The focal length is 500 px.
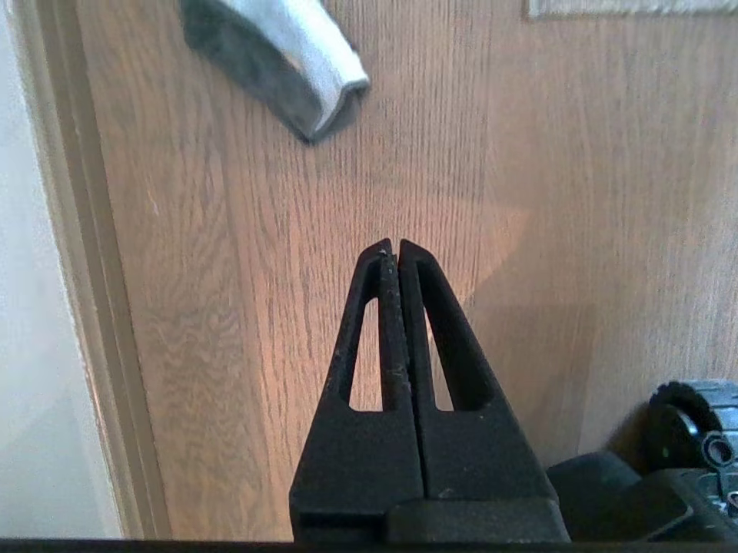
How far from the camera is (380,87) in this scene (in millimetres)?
467

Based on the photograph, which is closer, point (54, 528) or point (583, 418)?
point (54, 528)

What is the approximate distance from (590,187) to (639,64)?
0.12m

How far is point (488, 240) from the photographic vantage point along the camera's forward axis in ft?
1.69

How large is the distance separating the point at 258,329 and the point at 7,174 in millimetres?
265

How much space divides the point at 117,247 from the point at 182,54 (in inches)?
7.82

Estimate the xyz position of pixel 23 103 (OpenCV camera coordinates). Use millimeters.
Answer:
(-270, -135, 382)

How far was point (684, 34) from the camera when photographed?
17.87 inches

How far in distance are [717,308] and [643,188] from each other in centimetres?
16.0

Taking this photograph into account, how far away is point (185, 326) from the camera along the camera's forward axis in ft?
1.75

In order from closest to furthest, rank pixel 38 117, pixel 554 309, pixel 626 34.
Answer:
pixel 38 117 → pixel 626 34 → pixel 554 309

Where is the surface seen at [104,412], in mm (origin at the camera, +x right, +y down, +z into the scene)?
(-263, 136, 486)

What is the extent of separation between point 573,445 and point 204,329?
44.3cm

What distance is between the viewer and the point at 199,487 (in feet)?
1.97

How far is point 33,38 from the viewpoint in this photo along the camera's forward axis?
389 millimetres

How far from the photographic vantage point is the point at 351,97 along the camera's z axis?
0.47 metres

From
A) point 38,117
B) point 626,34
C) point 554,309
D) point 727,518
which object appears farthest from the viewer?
point 554,309

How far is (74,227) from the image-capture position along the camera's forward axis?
0.43 m

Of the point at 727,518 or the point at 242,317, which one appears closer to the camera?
the point at 727,518

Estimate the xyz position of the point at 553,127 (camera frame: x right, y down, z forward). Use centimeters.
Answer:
(17.3, -14.0, 48.0)

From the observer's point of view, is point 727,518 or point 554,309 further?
point 554,309

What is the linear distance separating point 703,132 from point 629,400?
0.29 m

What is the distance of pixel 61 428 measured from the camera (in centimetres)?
43.6
